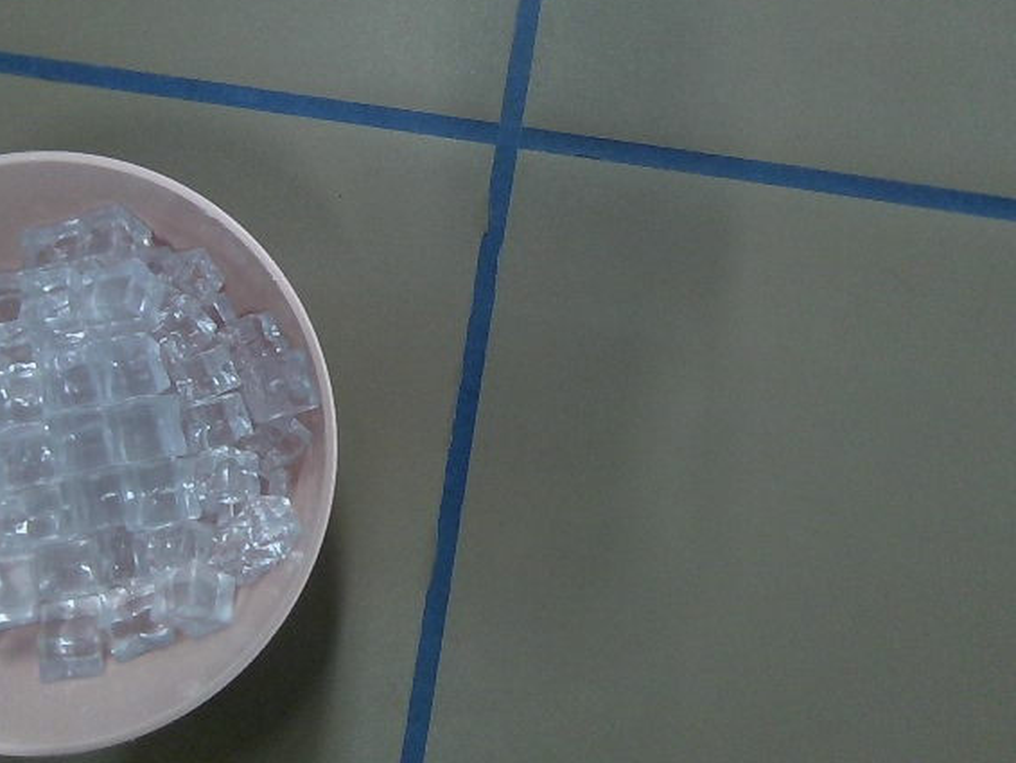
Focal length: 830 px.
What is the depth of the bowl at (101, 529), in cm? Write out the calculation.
Real size ≈ 19.7 cm
Opposite edges: (101, 157), (101, 745)
Size in the image = 745 − 157 = 588 px
Depth = focal length × real size ÷ size in the image = 830 × 19.7 ÷ 588 = 27.8 cm
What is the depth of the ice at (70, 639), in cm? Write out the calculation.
Real size ≈ 2.9 cm
Opposite edges: (68, 598), (73, 677)
Size in the image = √((73 − 68)² + (677 − 598)²) = 79 px
Depth = focal length × real size ÷ size in the image = 830 × 2.9 ÷ 79 = 30.5 cm
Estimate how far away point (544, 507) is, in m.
0.370
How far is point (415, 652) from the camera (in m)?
0.367
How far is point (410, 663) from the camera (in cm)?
36.7
